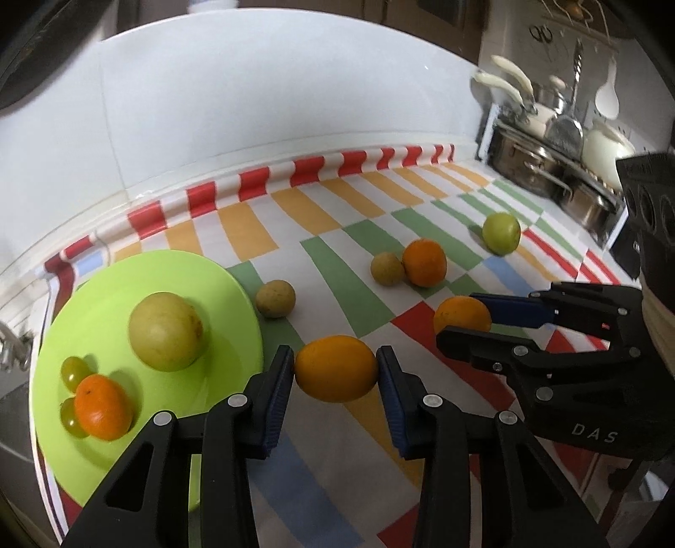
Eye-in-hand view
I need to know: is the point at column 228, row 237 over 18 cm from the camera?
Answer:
yes
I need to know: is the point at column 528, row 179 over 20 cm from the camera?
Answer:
yes
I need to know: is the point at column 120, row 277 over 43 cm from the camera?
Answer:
no
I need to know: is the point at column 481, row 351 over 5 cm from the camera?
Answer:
yes
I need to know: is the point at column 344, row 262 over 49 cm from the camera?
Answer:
no
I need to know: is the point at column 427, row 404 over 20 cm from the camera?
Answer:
no
